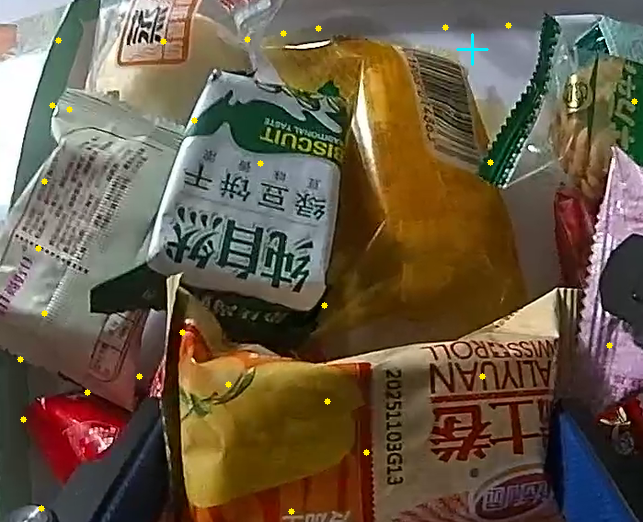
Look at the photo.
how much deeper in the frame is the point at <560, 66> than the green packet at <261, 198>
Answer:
Approx. 2.3 cm.
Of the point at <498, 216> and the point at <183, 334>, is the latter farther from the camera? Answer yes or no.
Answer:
No.
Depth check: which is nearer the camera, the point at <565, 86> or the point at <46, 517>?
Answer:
The point at <46, 517>.
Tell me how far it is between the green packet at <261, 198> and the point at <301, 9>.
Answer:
Approx. 13.0 cm.
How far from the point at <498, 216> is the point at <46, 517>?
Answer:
Approx. 12.8 cm.
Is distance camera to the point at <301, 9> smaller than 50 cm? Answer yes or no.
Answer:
Yes.
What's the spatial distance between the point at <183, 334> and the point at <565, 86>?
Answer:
Approx. 12.6 cm.
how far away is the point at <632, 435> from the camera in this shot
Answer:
Approx. 14.0 cm.
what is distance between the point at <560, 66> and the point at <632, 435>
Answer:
Approx. 11.2 cm.
